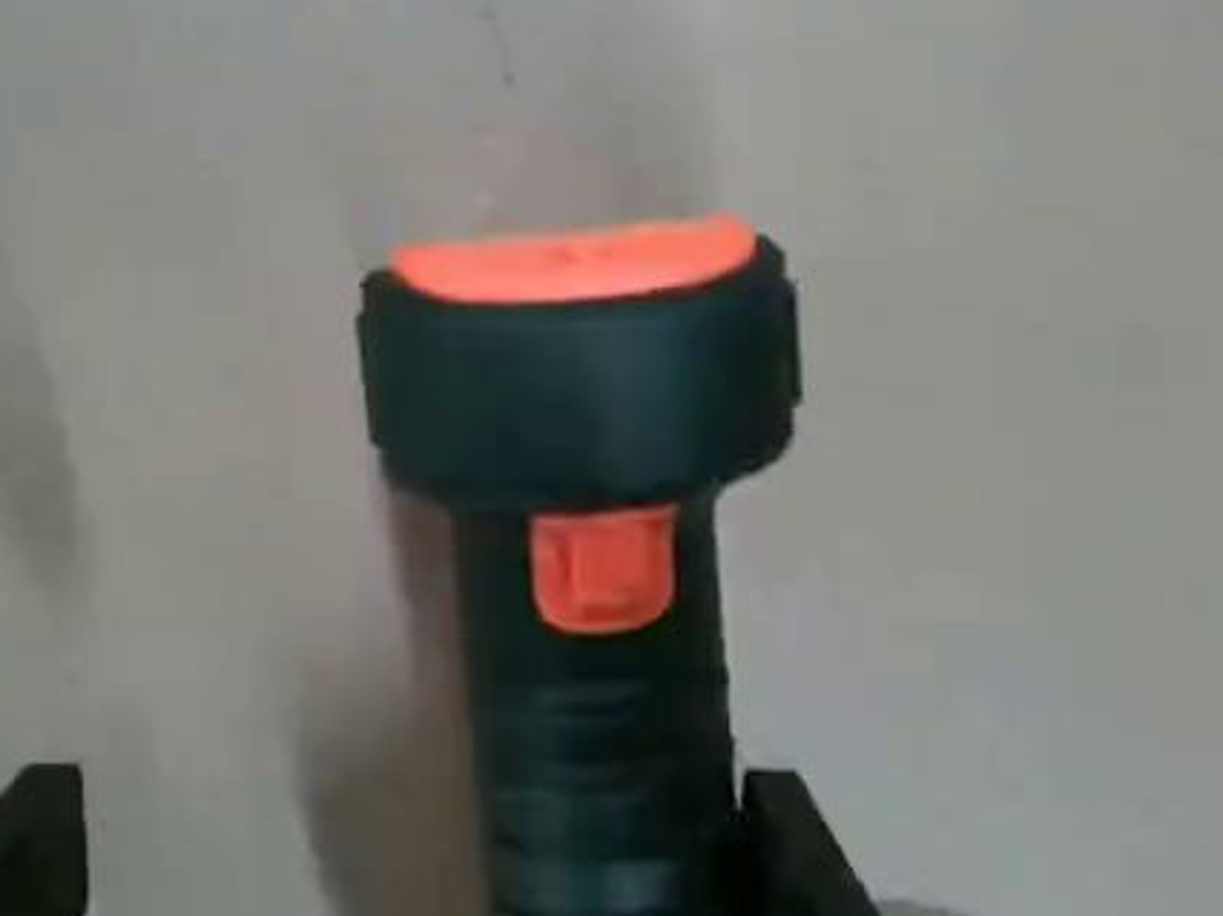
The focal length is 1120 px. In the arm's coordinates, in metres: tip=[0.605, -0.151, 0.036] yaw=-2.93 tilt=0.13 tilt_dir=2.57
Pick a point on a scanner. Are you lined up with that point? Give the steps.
Scanner: pixel (575, 394)
Spot straight below the gripper: (414, 676)
Gap right in the image ≈ 0.016 m
Gap up in the image ≈ 0.062 m
Image right, in the arm's axes = (cos(yaw), sin(yaw)) = (cos(-2.93), sin(-2.93)) = (-0.978, -0.210)
Image up, in the arm's axes = (-sin(yaw), cos(yaw)) = (0.210, -0.978)
Move = gap right · image right + gap up · image up = 0.016 · (-0.978, -0.210) + 0.062 · (0.210, -0.978) = (-0.003, -0.064) m
Goal = tip + move = (0.605, -0.151) + (-0.003, -0.064) = (0.602, -0.215) m
Length of the move = √((-0.003)² + (-0.064)²) = 0.064 m
Lined up (within 0.02 m)? 0.064 ≥ 0.02, so no
